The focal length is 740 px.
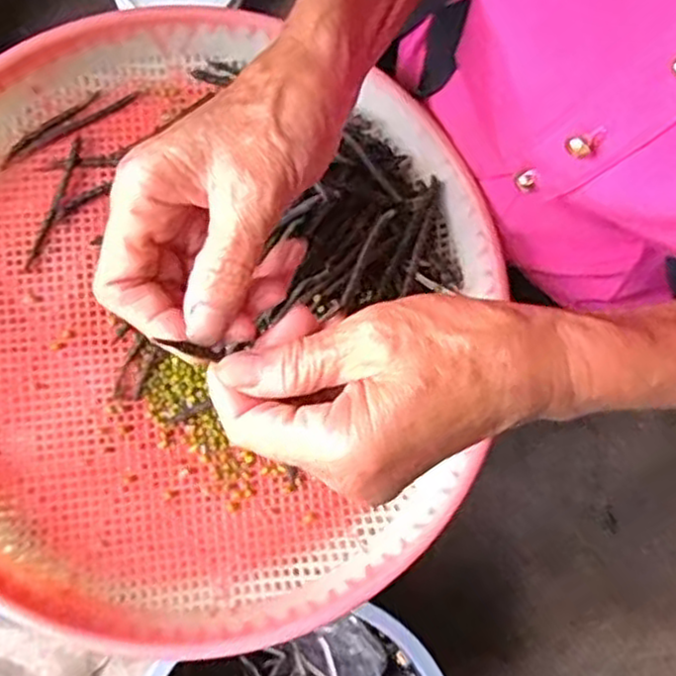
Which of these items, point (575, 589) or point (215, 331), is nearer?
point (215, 331)

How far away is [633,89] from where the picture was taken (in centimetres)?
25.7

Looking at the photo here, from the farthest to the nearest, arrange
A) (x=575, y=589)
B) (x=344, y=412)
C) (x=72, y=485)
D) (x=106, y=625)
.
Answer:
1. (x=575, y=589)
2. (x=72, y=485)
3. (x=106, y=625)
4. (x=344, y=412)

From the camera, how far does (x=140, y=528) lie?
1.374 ft

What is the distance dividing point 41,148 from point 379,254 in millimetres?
215

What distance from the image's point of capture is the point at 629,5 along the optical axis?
0.812 ft

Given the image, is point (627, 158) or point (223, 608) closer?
point (627, 158)

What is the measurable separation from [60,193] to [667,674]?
83.4 centimetres

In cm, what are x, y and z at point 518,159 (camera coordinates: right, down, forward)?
(7.8, -7.8, 31.8)

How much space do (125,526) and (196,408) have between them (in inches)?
3.00

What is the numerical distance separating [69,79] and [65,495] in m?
0.244

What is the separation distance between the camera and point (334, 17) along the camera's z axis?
0.915ft

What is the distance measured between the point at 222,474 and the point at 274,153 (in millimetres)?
227

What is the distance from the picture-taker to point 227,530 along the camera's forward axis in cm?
42.7

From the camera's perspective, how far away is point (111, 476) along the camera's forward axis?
42.0cm

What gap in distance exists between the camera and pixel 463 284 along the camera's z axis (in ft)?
1.485

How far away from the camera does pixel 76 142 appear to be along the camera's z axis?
43.4 centimetres

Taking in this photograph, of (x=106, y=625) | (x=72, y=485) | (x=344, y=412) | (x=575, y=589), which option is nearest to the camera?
(x=344, y=412)

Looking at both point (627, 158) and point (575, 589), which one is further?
point (575, 589)

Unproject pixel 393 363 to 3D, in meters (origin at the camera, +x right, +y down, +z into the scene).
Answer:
(0.019, 0.008, 0.255)

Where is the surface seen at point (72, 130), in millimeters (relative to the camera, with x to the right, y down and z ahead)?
(-162, -127, 436)

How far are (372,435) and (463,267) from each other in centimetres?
22.3

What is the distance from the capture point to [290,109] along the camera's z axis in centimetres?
26.4
